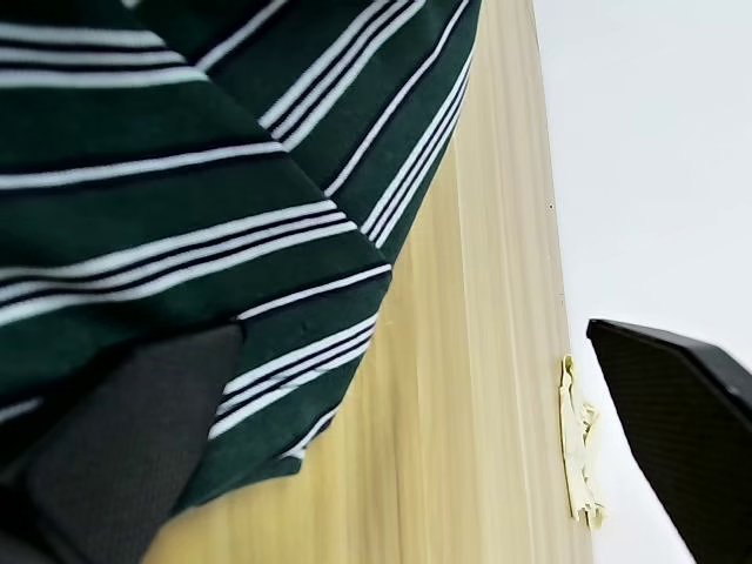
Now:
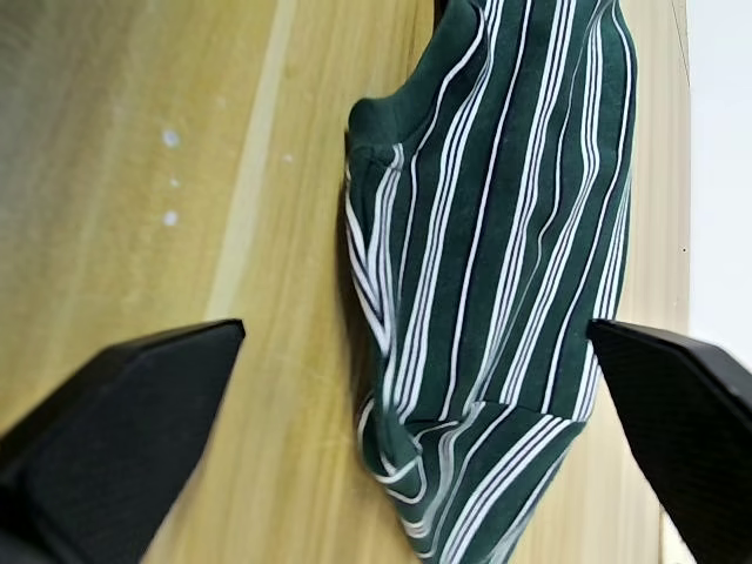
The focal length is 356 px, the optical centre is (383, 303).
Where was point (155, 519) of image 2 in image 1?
on the gripper
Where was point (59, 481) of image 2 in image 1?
on the gripper
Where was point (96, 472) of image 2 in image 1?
on the gripper
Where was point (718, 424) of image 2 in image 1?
on the gripper
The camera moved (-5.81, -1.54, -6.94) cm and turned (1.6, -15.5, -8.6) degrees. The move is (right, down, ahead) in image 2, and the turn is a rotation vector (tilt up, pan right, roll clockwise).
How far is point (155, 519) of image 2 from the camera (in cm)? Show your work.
Same point in image 1: it moves with the camera, so can't triangulate
Estimated depth: about 6.7 cm
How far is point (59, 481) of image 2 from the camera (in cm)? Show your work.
Same point in image 1: it moves with the camera, so can't triangulate
Estimated depth: about 4.7 cm
